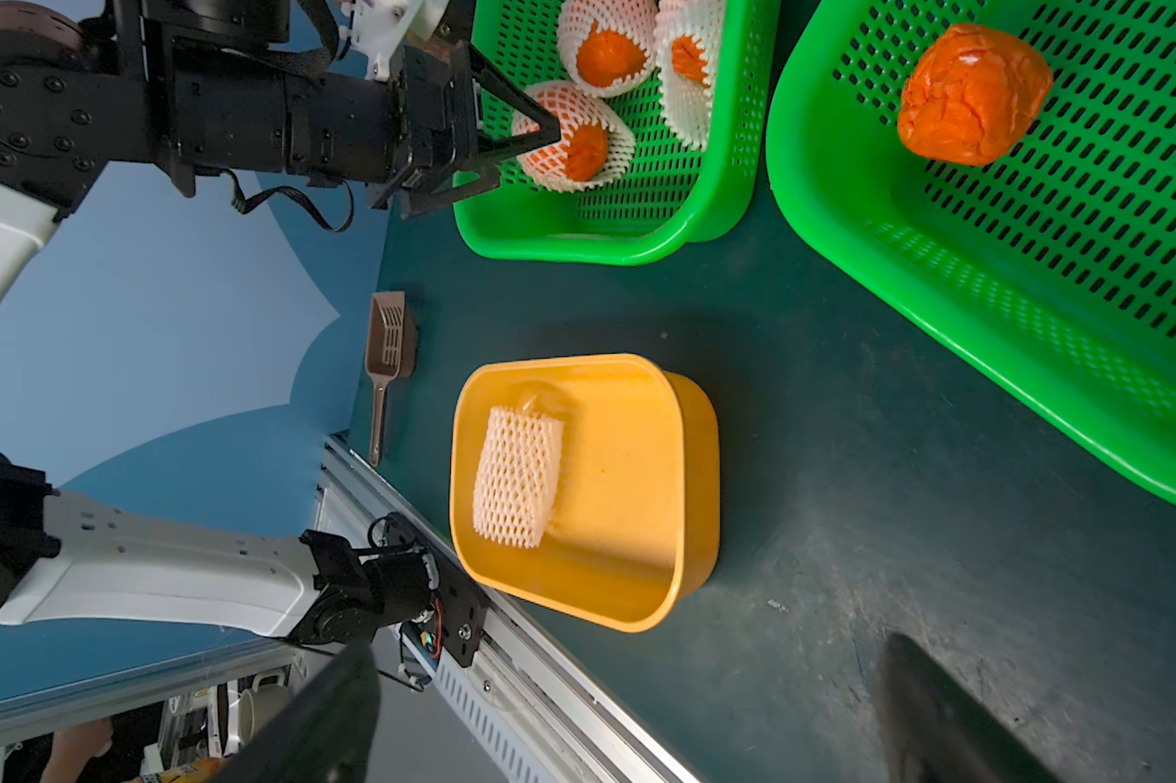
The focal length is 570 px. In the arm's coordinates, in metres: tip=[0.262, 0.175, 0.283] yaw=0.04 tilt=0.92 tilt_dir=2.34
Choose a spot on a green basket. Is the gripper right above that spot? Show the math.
Green basket: pixel (1175, 271)
Going straight down, the gripper lands at: (963, 535)
Offset right in the picture ~ 0.093 m
Offset up in the picture ~ 0.112 m
Picture right, in the arm's axes = (cos(yaw), sin(yaw)) = (cos(0.04), sin(0.04)) = (0.999, 0.040)
Picture up, in the arm's axes = (-sin(yaw), cos(yaw)) = (-0.040, 0.999)
Move = offset right * picture right + offset up * picture up = 0.093 * (0.999, 0.040) + 0.112 * (-0.040, 0.999) = (0.088, 0.116) m
Target = tip + move = (0.262, 0.175) + (0.088, 0.116) = (0.350, 0.291) m
Length of the move = sqrt(0.088**2 + 0.116**2) = 0.146 m
Lined up (within 0.02 m)? 0.146 >= 0.02, so no
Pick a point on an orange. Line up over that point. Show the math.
Orange: pixel (982, 81)
Going straight down, the gripper lands at: (963, 535)
Offset right in the picture ~ 0.037 m
Offset up in the picture ~ 0.191 m
Picture right, in the arm's axes = (cos(yaw), sin(yaw)) = (cos(0.04), sin(0.04)) = (0.999, 0.040)
Picture up, in the arm's axes = (-sin(yaw), cos(yaw)) = (-0.040, 0.999)
Move = offset right * picture right + offset up * picture up = 0.037 * (0.999, 0.040) + 0.191 * (-0.040, 0.999) = (0.029, 0.192) m
Target = tip + move = (0.262, 0.175) + (0.029, 0.192) = (0.291, 0.367) m
Length of the move = sqrt(0.029**2 + 0.192**2) = 0.194 m
Lined up to begin with (within 0.02 m)? 0.194 >= 0.02, so no
